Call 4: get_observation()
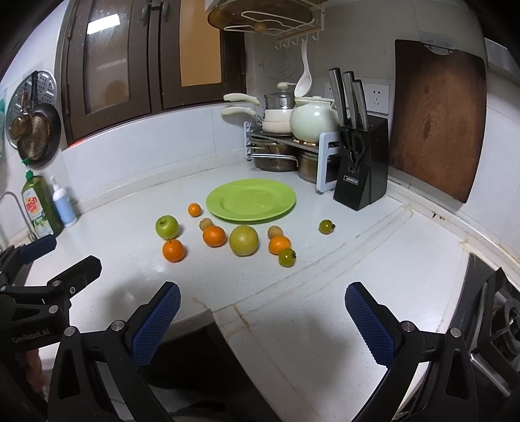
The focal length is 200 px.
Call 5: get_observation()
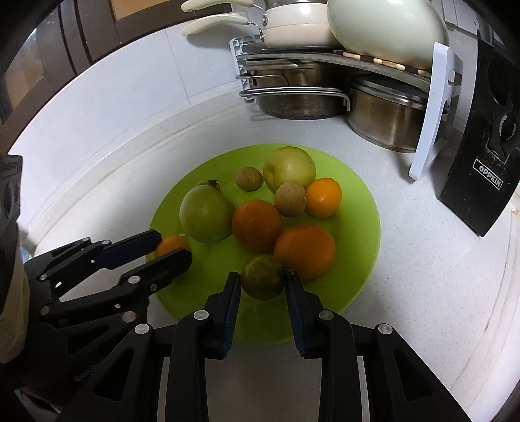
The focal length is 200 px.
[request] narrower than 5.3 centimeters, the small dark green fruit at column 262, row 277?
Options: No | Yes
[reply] Yes
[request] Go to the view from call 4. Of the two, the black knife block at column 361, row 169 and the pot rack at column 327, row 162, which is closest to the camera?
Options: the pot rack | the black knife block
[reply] the black knife block
